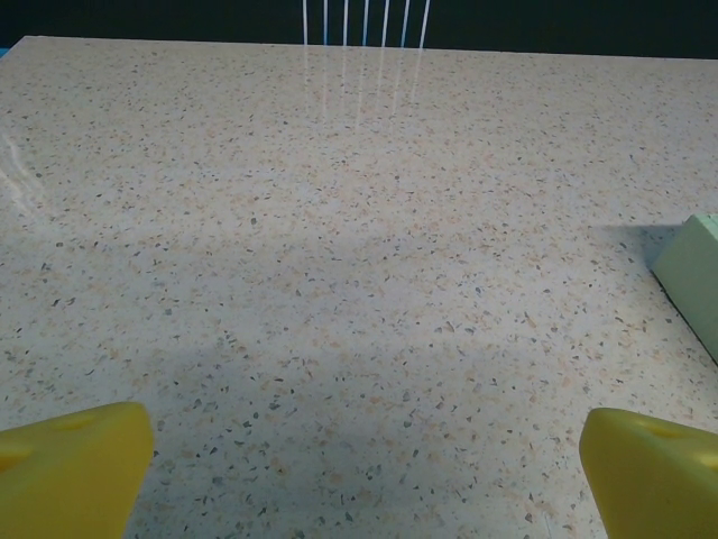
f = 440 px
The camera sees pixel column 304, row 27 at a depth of 39.9 cm.
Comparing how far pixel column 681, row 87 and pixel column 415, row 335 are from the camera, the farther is pixel column 681, row 87.
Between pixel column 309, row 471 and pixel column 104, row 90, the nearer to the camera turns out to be pixel column 309, row 471.
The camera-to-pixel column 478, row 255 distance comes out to 23.8 cm.
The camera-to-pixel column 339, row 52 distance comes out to 40.2 cm.
